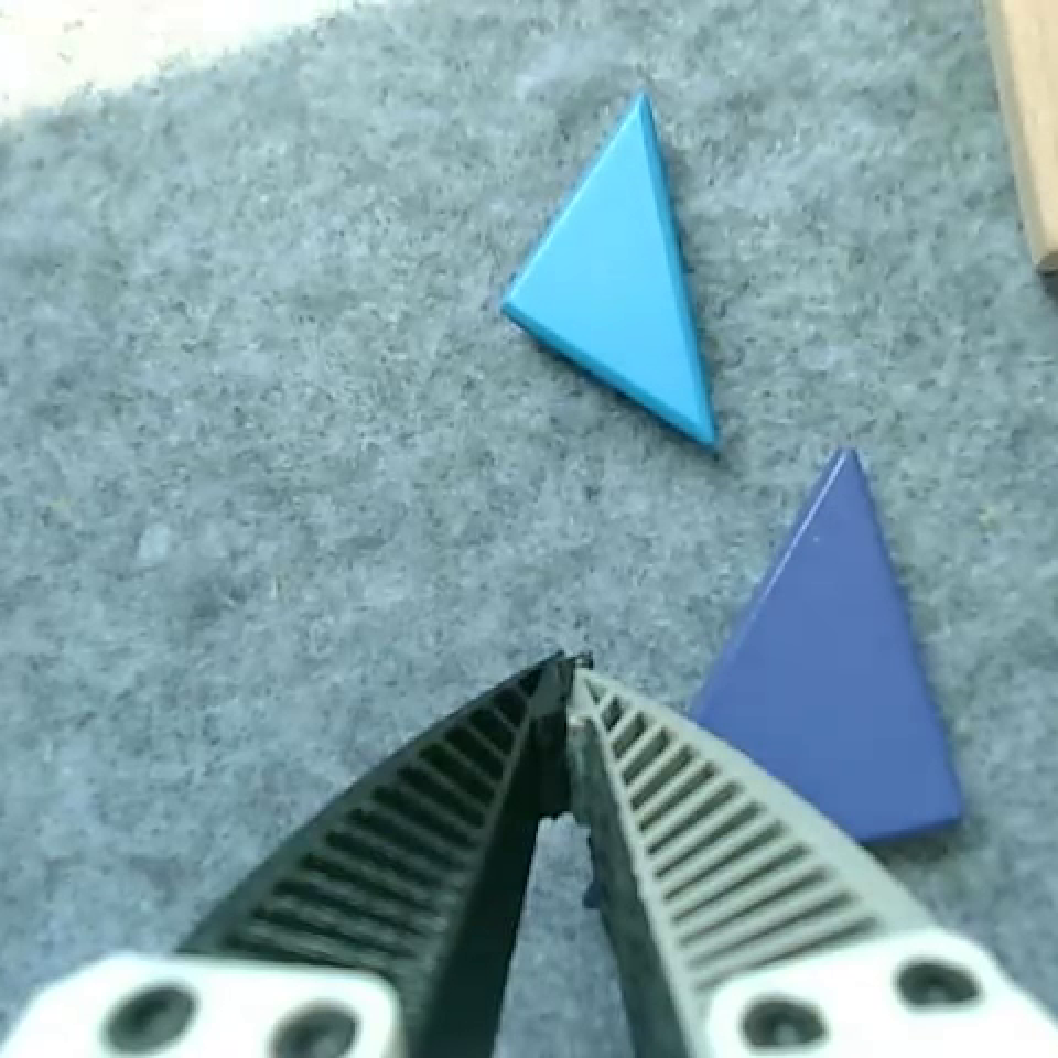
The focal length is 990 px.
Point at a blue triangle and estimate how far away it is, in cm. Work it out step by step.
Position in the image: (598, 292)
Edge pixels: (502, 305), (682, 270)
Size in the image = √((682 - 502)² + (305 - 270)²) = 183 px
True size ≈ 2.4 cm
Depth = focal length × true size / size in the image = 990 × 2.4 / 183 = 13.0 cm
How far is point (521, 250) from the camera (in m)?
0.14
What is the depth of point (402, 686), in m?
0.14
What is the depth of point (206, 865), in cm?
14.4
